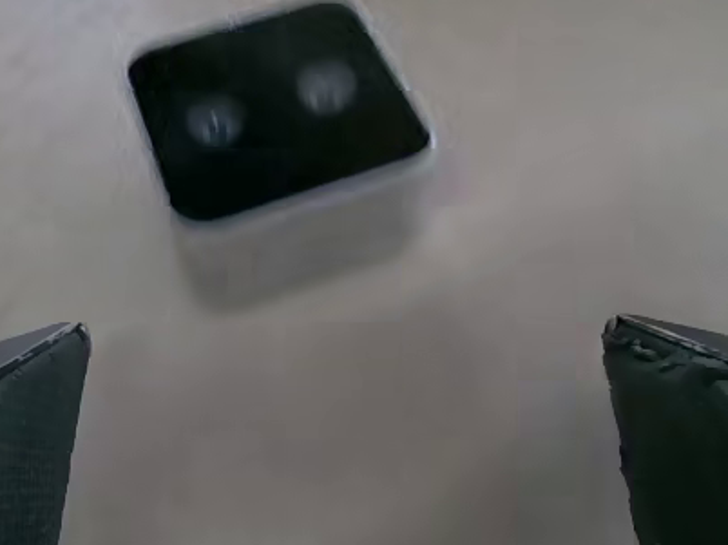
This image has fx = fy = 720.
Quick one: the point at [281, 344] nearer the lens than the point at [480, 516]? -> nope
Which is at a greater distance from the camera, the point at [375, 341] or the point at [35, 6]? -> the point at [35, 6]
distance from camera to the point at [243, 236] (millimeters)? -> about 110 mm
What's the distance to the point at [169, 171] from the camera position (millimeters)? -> about 111 mm
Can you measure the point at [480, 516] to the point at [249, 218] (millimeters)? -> about 54 mm
